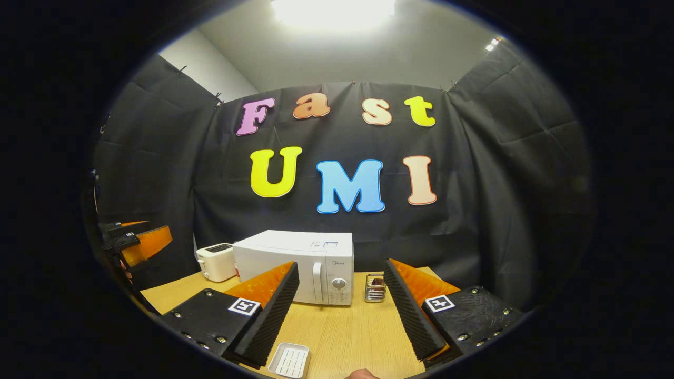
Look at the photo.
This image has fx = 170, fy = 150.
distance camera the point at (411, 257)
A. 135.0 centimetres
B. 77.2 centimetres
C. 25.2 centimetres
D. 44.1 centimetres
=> B. 77.2 centimetres
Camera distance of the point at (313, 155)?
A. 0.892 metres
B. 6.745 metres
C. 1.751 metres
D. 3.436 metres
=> A. 0.892 metres
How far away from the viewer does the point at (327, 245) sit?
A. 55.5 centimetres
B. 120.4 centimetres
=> A. 55.5 centimetres
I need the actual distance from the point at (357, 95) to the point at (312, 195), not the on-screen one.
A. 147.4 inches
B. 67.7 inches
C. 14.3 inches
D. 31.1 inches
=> D. 31.1 inches
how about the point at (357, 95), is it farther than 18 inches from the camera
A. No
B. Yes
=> B. Yes
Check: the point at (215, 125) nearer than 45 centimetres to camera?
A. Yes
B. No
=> B. No
